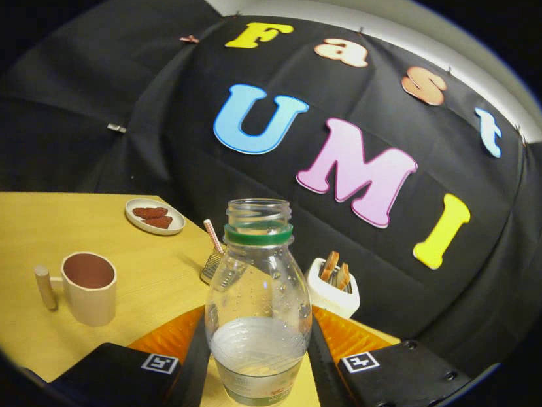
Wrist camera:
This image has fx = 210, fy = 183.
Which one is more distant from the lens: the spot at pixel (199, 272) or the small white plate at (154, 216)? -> small white plate at (154, 216)
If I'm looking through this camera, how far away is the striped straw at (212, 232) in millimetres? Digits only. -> 417
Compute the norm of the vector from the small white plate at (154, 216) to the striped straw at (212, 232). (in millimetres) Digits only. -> 343
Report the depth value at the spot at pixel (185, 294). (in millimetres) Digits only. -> 367
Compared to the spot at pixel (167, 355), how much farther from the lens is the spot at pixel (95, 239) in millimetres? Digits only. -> 321
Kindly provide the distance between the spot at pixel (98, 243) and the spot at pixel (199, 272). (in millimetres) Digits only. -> 272
